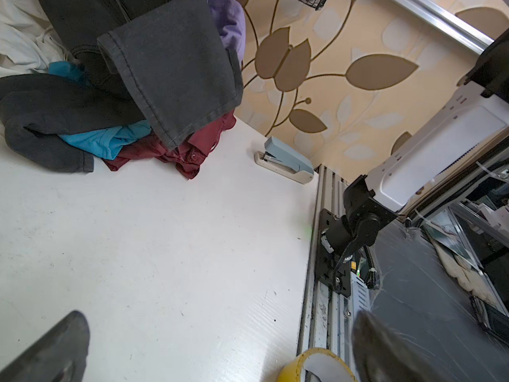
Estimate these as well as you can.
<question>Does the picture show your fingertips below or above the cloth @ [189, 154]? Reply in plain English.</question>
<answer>In the picture, the fingertips are below the cloth @ [189, 154].</answer>
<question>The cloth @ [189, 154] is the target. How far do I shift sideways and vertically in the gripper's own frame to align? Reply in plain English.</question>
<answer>It's 5.5 centimeters to the left and 10.6 centimeters down.</answer>
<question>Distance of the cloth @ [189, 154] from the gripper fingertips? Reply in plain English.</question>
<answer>Looks like 42.1 centimeters.</answer>
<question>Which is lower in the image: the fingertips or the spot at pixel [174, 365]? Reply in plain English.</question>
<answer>In the image, the spot at pixel [174, 365] appears lower than the fingertips.</answer>
